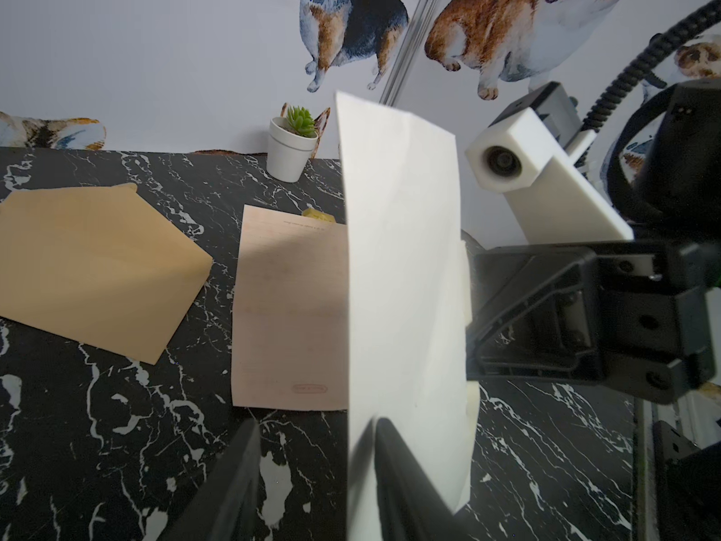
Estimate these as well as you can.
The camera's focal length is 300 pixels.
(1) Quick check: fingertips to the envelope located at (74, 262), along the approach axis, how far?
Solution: 19.1 centimetres
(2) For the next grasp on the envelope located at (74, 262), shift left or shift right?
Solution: left
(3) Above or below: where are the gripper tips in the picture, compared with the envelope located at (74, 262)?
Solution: below
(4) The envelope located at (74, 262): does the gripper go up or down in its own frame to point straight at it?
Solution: down
